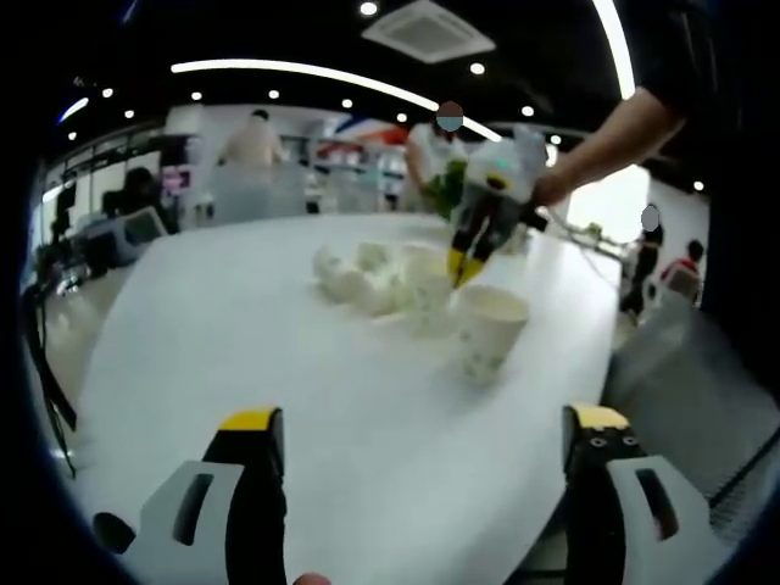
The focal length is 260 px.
Input: What size is the white paper cup located at [491, 346] along its longest edge? Reply in plain English.
Output: 95 mm end to end.
Input: How far away does the white paper cup located at [491, 346] sit from the point where this was shot? Reply in plain English.
Output: Roughly 230 mm from the viewpoint.
